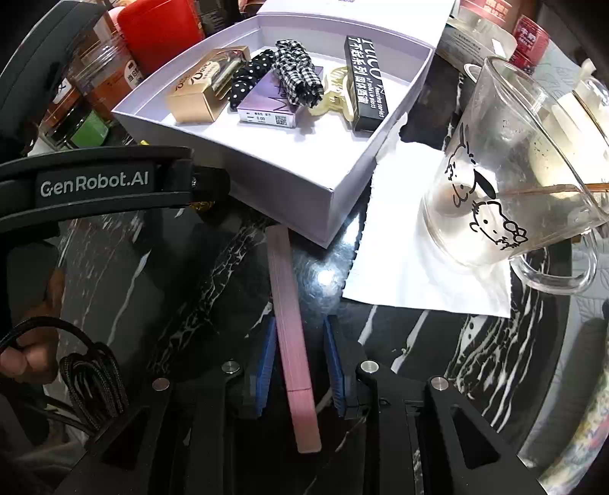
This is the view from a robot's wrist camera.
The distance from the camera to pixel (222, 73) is 15.7 centimetres.
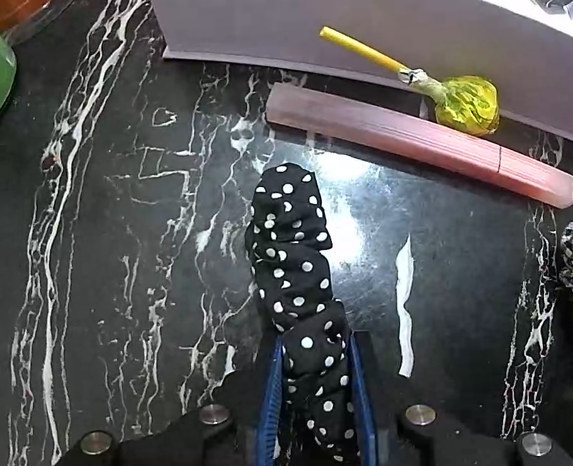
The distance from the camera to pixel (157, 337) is 13.0 centimetres.
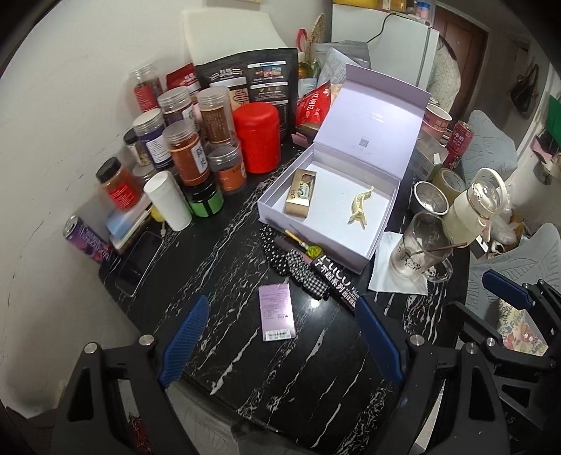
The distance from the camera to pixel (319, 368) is 28.6 centimetres.
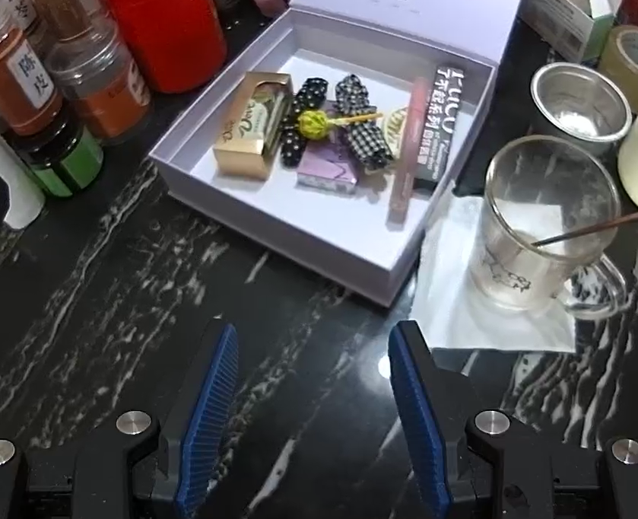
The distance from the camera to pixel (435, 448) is 7.7 centimetres.
